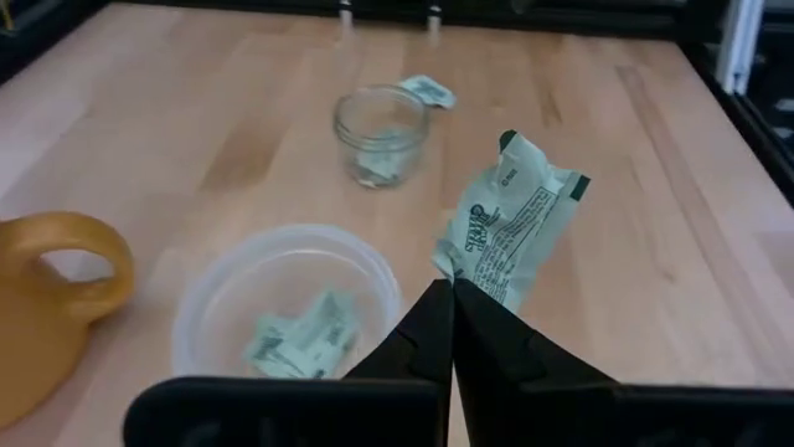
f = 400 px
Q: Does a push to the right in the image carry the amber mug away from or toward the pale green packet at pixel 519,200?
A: toward
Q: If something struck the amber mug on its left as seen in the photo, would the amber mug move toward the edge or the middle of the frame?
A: the middle
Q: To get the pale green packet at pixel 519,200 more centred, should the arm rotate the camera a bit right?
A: yes
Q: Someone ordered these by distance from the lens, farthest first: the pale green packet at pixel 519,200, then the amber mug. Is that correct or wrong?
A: wrong
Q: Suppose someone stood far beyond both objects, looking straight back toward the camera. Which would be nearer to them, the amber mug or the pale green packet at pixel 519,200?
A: the amber mug
